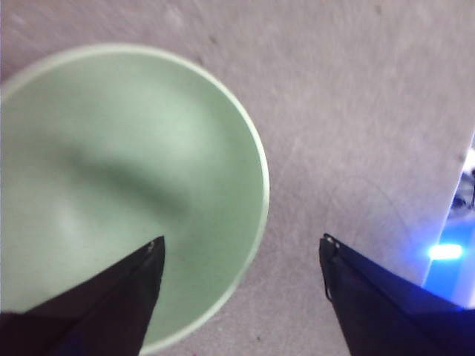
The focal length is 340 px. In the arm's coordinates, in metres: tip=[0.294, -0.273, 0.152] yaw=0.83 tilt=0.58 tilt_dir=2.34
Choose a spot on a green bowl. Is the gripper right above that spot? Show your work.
Green bowl: pixel (172, 130)
Spot straight below the gripper: (236, 251)
Gap right in the image: about -0.045 m
Gap up in the image: about 0.082 m
Image right, in the arm's axes = (cos(yaw), sin(yaw)) = (cos(0.83), sin(0.83)) = (0.675, 0.738)
Image up, in the arm's axes = (-sin(yaw), cos(yaw)) = (-0.738, 0.675)
Move = gap right * image right + gap up * image up = -0.045 * (0.675, 0.738) + 0.082 * (-0.738, 0.675) = (-0.091, 0.022) m
Goal = tip + move = (0.294, -0.273) + (-0.091, 0.022) = (0.203, -0.251) m
Distance to move = sqrt((-0.091)^2 + 0.022^2) = 0.094 m
Lined up (within 0.02 m)? 0.094 >= 0.02, so no
